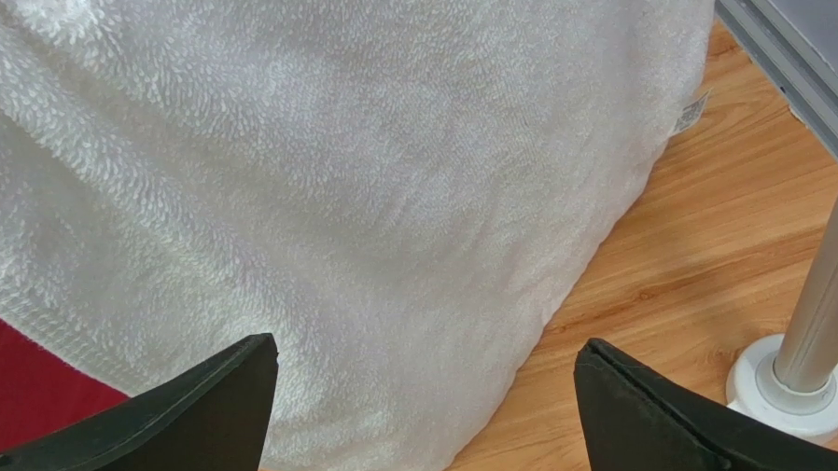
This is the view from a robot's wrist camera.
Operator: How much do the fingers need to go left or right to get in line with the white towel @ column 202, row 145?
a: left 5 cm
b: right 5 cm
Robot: a
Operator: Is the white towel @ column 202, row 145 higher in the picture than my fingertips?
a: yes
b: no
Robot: a
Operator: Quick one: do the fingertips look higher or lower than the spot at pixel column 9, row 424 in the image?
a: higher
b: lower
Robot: a
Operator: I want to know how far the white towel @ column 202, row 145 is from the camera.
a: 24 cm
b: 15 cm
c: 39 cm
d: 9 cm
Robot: b
